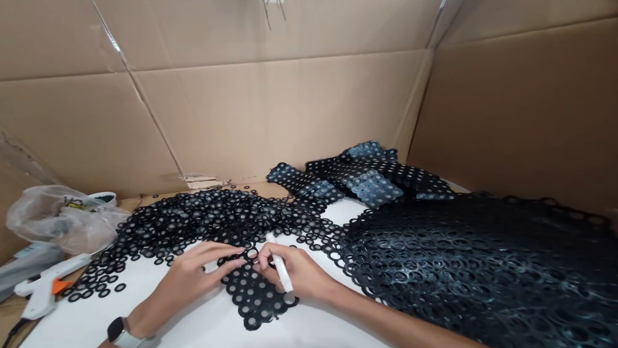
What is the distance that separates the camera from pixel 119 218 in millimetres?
428

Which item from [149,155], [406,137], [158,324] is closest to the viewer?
[158,324]

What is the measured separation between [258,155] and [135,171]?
1.300 feet

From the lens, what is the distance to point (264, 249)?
315 mm

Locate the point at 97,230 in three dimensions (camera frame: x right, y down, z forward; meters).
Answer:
(-0.469, 0.165, 0.346)

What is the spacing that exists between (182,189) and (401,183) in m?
0.652

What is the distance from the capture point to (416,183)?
0.566 m

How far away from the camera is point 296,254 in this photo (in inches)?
11.89

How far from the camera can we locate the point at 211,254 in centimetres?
28.5

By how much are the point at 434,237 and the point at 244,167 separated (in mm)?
532

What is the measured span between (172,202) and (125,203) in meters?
0.219

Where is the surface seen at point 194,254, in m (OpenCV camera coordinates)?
(-0.175, 0.164, 0.266)

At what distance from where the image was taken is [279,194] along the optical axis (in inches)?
24.19

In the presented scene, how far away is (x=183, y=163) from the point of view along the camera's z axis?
0.563 metres

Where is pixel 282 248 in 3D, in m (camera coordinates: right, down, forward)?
(-0.043, 0.159, 0.309)

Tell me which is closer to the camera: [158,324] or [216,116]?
[158,324]

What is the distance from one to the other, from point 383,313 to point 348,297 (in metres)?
0.045

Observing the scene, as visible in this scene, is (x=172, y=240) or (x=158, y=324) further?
(x=172, y=240)

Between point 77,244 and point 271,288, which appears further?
point 77,244

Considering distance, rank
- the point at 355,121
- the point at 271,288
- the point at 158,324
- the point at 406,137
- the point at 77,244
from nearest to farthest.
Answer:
1. the point at 158,324
2. the point at 271,288
3. the point at 77,244
4. the point at 355,121
5. the point at 406,137

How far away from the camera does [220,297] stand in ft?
0.973

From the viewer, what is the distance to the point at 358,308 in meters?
0.264

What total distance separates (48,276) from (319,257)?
21.22 inches
